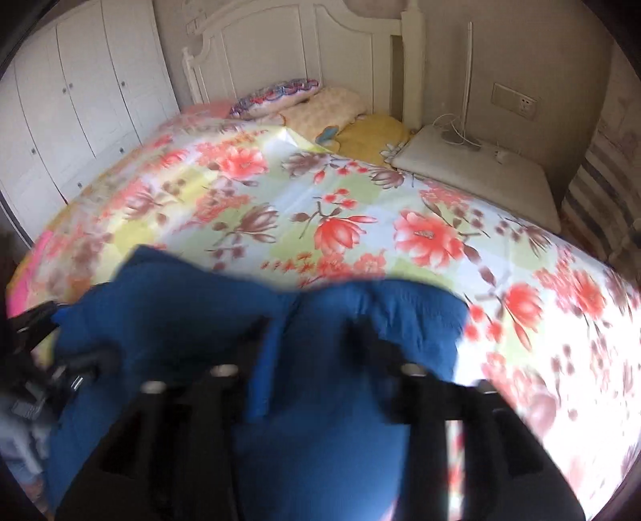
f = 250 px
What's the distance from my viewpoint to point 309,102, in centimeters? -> About 77.4 cm.
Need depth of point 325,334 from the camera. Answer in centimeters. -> About 11.7 cm.
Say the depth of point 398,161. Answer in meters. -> About 0.636 m.
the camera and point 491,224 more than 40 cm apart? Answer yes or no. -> No.
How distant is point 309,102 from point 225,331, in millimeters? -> About 909 mm.
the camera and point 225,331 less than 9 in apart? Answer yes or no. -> Yes.
